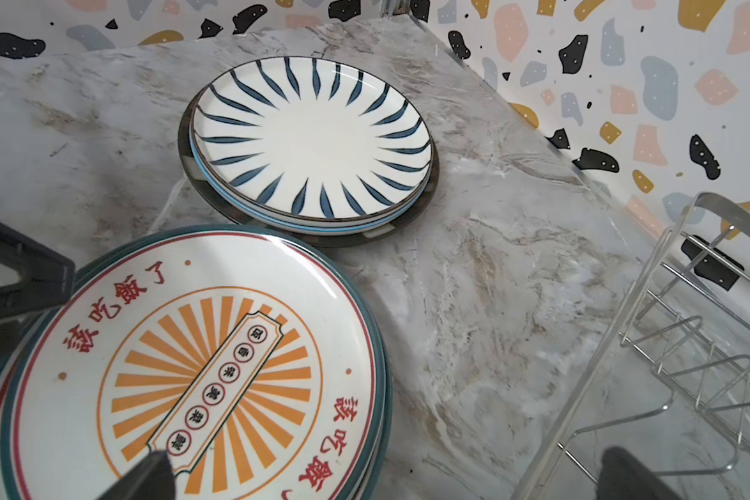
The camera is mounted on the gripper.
<question>Looking at this frame, how far are the fingertips from the plate at <310, 137>?</question>
<answer>~12.4 inches</answer>
<question>Give the straight-line distance between the dish rack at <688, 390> and the tool tip.</question>
<answer>~13.8 inches</answer>
